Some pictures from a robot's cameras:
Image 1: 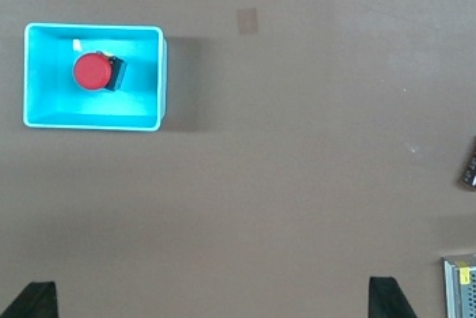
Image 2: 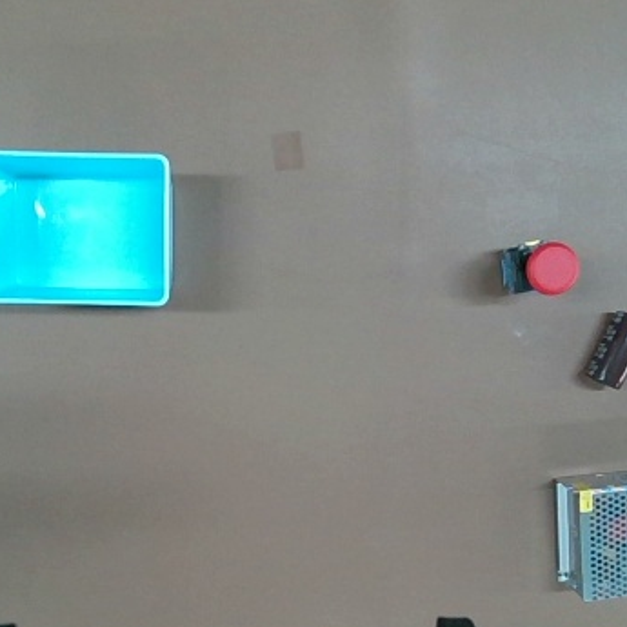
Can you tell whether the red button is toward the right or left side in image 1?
left
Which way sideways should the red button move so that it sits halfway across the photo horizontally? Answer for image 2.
left
